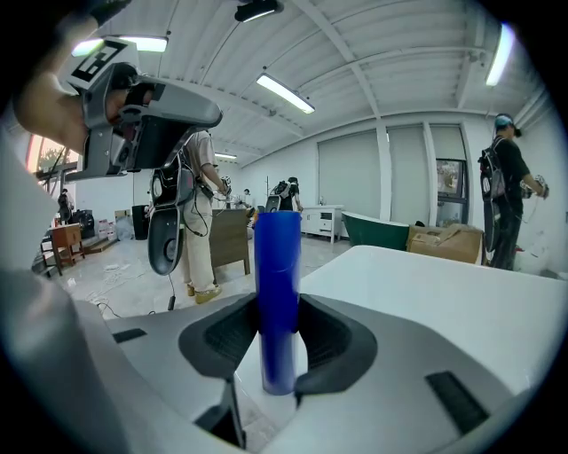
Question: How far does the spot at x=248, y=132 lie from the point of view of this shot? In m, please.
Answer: Approx. 3.147m.

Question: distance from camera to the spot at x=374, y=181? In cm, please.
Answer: Approx. 245.1cm.

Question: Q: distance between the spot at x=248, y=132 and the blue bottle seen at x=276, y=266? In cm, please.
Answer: Approx. 415.7cm.

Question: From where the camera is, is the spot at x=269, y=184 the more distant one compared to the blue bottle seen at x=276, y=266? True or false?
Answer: True.

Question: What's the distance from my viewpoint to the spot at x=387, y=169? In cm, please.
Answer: Approx. 215.4cm.

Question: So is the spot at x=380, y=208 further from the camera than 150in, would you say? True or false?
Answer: False.

